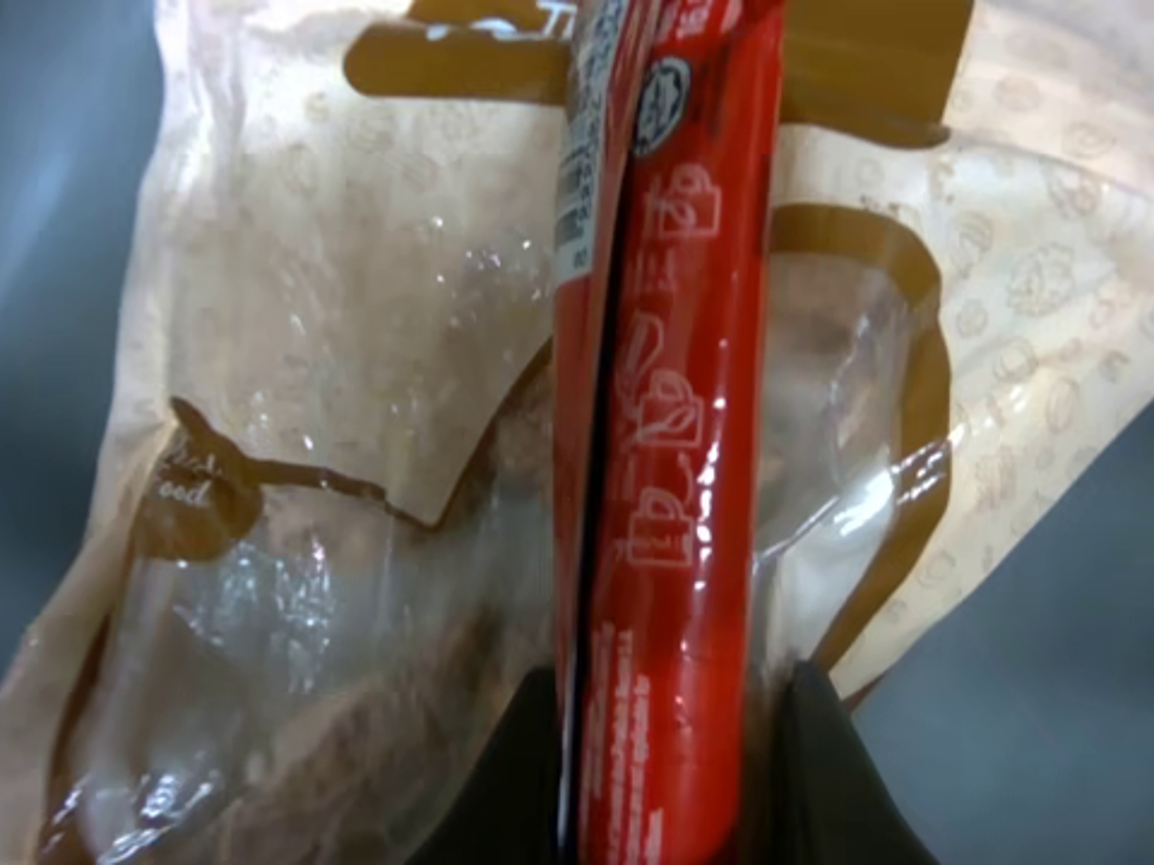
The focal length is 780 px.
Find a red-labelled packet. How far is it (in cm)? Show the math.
Location: (667, 633)
Edge pixels: (606, 427), (758, 436)
Span in pixels = √((758 − 606)² + (436 − 427)²) = 152 px
Physical span ≈ 1.4 cm
Distance = focal length × physical span ÷ span in pixels = 780 × 1.4 ÷ 152 = 7.2 cm
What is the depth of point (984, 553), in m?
0.116
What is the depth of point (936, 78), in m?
0.117
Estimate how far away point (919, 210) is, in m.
0.114
